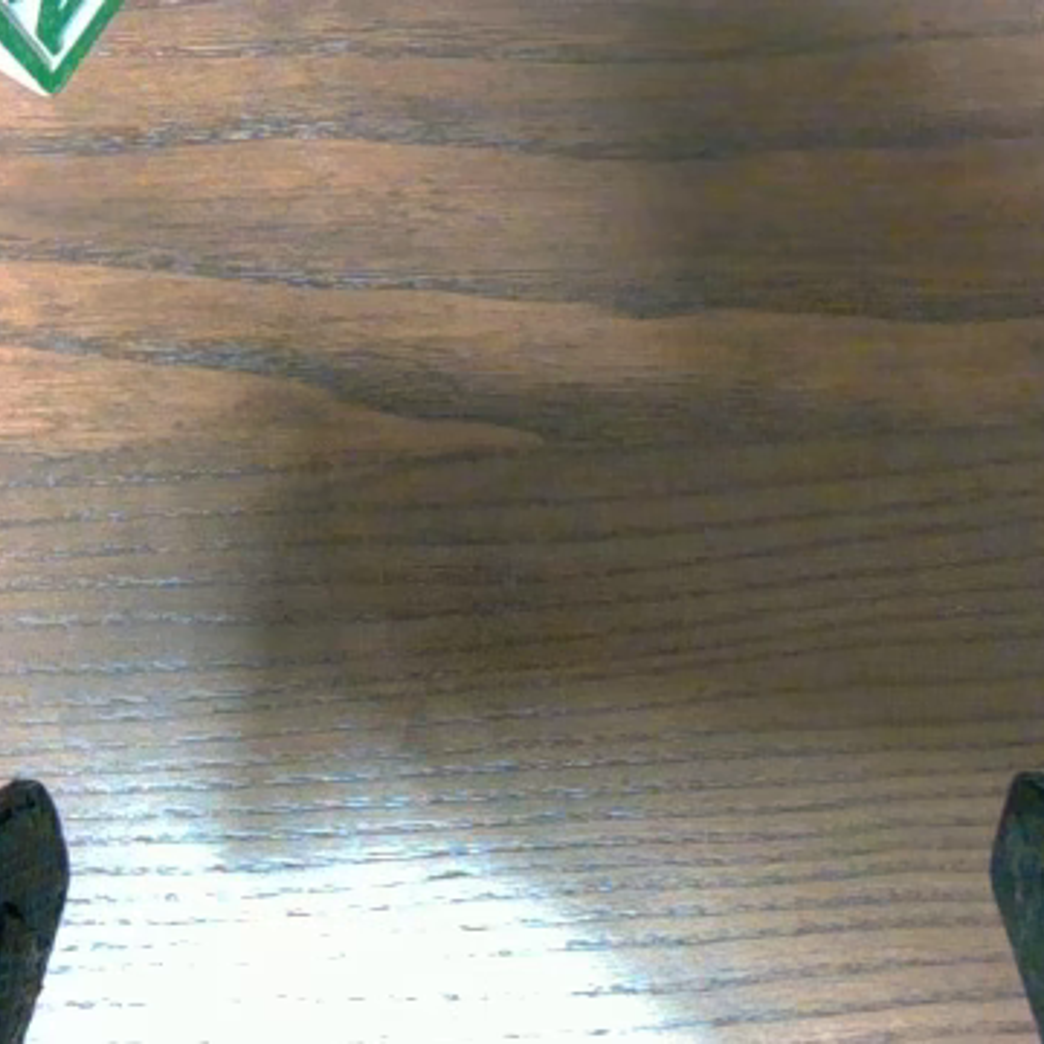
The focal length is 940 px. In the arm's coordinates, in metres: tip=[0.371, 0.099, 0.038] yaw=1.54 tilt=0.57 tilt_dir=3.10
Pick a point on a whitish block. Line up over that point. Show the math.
Whitish block: at (39, 42)
Spot straight below the gripper: (507, 792)
Offset right in the image ≈ -0.075 m
Offset up in the image ≈ 0.116 m
Image right, in the arm's axes = (cos(yaw), sin(yaw)) = (cos(1.54), sin(1.54)) = (0.031, 1.000)
Image up, in the arm's axes = (-sin(yaw), cos(yaw)) = (-1.000, 0.031)
Move = offset right × image right + offset up × image up = -0.075 × (0.031, 1.000) + 0.116 × (-1.000, 0.031) = (-0.118, -0.071) m
New position = tip + move = (0.371, 0.099) + (-0.118, -0.071) = (0.253, 0.028) m
Distance to move = √((-0.118)² + (-0.071)²) = 0.138 m
Lined up before the move (within 0.02 m)? 0.138 ≥ 0.02, so no
